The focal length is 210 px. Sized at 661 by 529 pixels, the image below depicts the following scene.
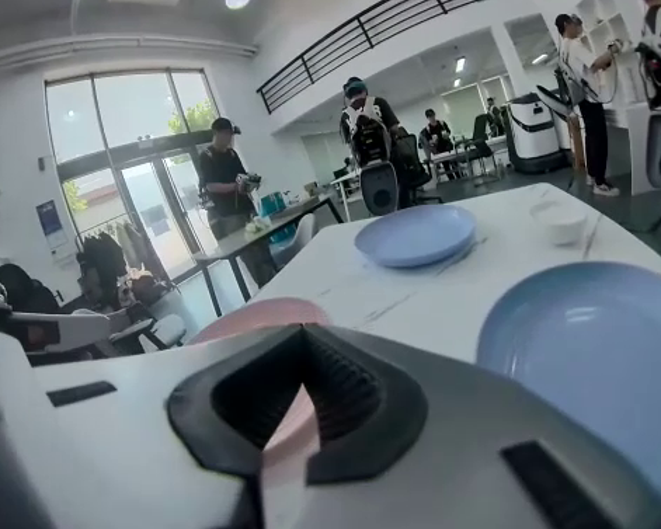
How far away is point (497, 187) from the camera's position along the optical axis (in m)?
2.358

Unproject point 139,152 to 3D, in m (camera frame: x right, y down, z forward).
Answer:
(-3.333, -1.822, 2.477)

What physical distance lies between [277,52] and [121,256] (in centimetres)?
541.5

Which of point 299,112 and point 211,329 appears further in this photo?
point 299,112

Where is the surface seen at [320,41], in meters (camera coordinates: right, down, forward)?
(-0.071, -4.442, 2.828)

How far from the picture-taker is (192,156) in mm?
3347

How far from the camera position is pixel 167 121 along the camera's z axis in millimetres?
2790

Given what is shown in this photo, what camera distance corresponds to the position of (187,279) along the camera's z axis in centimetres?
341.5

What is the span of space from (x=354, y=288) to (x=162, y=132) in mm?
4695

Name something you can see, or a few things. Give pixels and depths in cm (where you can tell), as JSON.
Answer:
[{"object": "pink plate", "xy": [257, 319], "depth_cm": 34.2}, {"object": "small bowl", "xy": [564, 219]}]

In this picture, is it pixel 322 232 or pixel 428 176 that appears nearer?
pixel 322 232

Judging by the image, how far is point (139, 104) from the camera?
226.9cm

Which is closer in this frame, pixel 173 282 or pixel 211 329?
pixel 211 329

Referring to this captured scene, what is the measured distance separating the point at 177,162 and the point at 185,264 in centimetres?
201.8

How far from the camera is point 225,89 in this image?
3463 millimetres

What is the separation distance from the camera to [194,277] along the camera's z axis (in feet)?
11.488

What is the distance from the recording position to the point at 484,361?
170 millimetres

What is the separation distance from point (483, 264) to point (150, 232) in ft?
13.942
